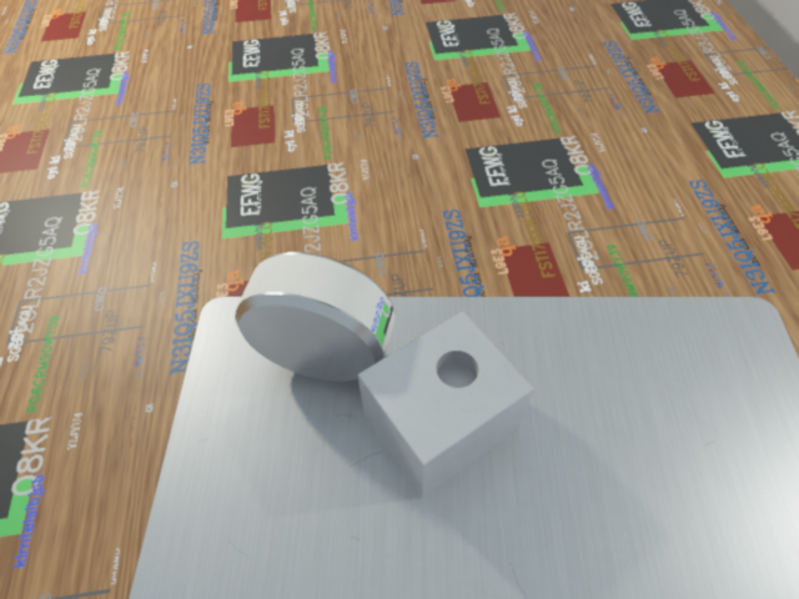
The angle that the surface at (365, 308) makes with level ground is 49 deg.
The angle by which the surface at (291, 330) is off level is 90 deg.
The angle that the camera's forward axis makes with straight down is 35 deg.
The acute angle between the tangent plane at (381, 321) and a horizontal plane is 69 deg.
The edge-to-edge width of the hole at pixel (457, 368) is 2 cm.
